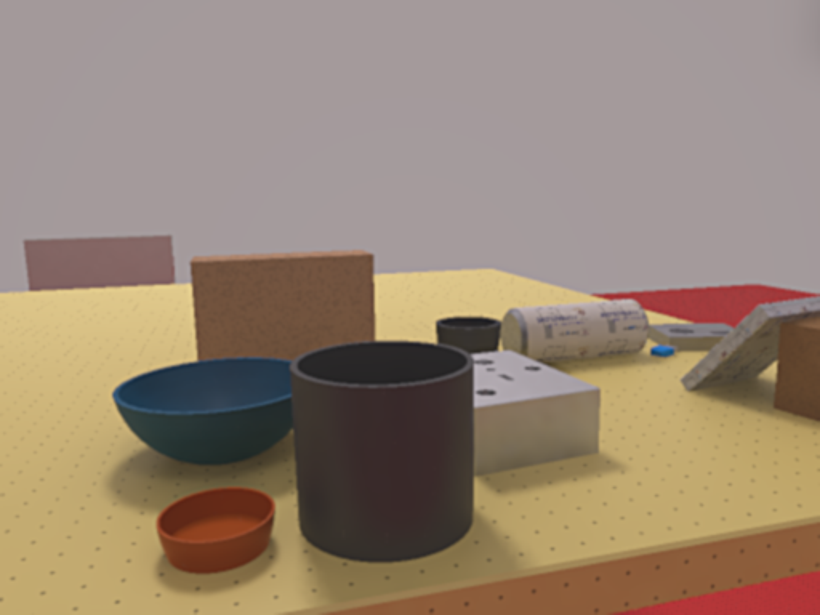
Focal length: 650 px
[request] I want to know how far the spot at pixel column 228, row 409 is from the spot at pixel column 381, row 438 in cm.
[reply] 12
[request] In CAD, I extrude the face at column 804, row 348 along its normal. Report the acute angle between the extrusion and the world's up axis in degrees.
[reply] 90
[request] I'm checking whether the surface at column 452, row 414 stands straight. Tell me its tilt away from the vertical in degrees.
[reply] 0
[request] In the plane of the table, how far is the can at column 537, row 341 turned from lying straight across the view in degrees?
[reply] 17
